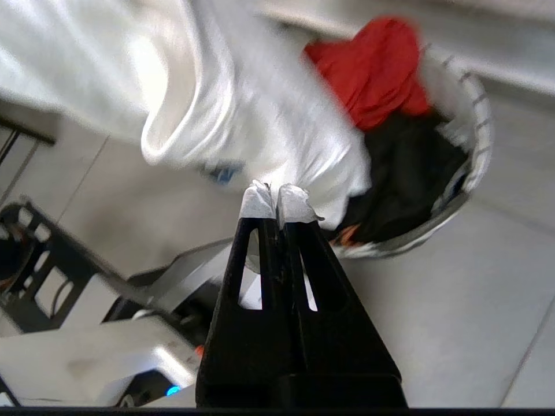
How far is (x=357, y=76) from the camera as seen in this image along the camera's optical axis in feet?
1.885

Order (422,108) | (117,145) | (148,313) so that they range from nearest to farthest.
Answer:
(148,313)
(422,108)
(117,145)

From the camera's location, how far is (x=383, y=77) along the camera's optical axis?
56.8cm

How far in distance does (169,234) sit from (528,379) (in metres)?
0.863

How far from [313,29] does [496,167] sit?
1.805 feet

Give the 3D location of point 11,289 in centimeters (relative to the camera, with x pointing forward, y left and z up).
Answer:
(53.8, 41.1, -12.6)

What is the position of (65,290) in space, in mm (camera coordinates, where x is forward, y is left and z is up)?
(514, 308, -121)

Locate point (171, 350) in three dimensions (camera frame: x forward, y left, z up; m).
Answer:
(0.429, 0.125, -0.168)

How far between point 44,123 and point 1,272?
0.948m

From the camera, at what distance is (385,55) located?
56.6 cm

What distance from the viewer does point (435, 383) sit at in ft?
2.556

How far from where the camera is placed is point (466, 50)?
0.813m

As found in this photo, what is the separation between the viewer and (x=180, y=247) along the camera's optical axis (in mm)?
1010

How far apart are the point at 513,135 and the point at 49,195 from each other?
51.85 inches

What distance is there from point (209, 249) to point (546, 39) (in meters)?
0.700

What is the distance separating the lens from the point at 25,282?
0.540 m

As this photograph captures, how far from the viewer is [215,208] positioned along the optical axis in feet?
3.308

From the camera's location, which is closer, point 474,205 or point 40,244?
point 40,244

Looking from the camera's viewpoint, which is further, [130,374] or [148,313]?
[148,313]

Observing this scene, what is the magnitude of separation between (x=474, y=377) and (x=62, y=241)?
79.7 centimetres

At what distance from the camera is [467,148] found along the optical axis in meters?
0.571

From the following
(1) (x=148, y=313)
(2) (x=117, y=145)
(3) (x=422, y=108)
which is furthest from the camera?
(2) (x=117, y=145)
